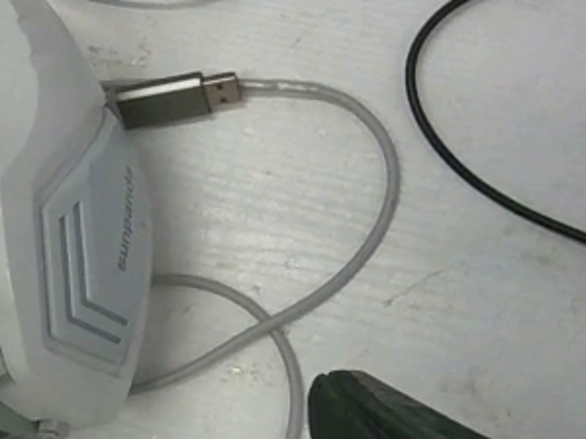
Input: I'm trying to tell which is farther from the camera, pixel x=100, y=383 or pixel x=196, y=48. Answer in JSON.
Output: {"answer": "pixel x=196, y=48"}
Input: the depth at pixel x=436, y=314? Use centimeters. Answer in JSON.
Output: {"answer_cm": 30.6}
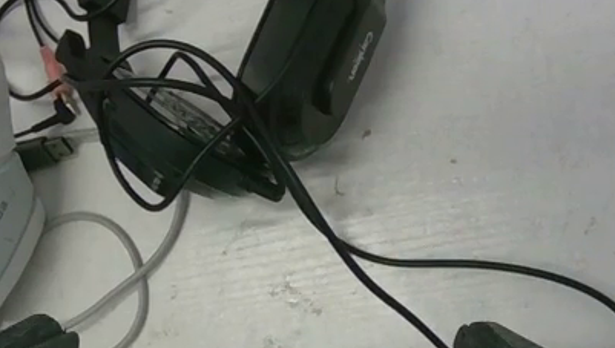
Input: I'm trying to tell which is farther from the camera, pixel x=592, y=128 or pixel x=95, y=183. Answer in JSON.
Output: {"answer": "pixel x=95, y=183"}
Input: the depth at pixel x=69, y=265? Use centimeters. Answer in JSON.
Output: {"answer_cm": 36.2}
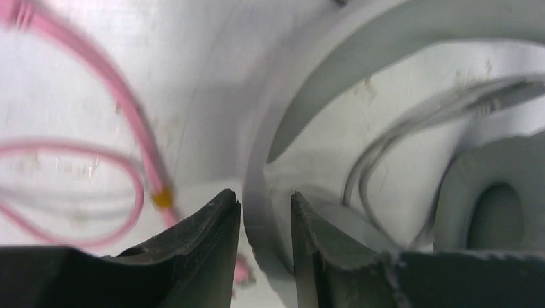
Input: I'm trying to tell which is farther from the camera, pixel x=270, y=82 or pixel x=359, y=154. Answer in JSON.
Output: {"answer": "pixel x=359, y=154"}
Input: the depth at pixel x=292, y=79? Use centimeters. Answer in JSON.
Output: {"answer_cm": 15.0}
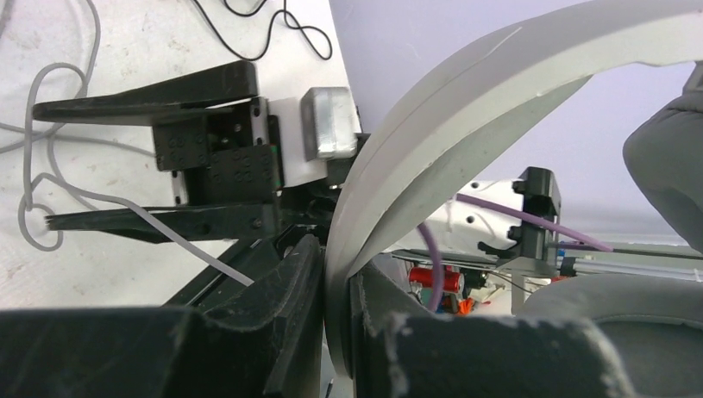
Input: I'm trying to tell which is farther from the camera, pixel x=686, y=166 or pixel x=60, y=287. Answer in JSON.
Output: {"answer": "pixel x=60, y=287"}
Input: the depth at pixel x=523, y=338? Use centimeters. Answer in JSON.
Output: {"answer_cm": 3.3}
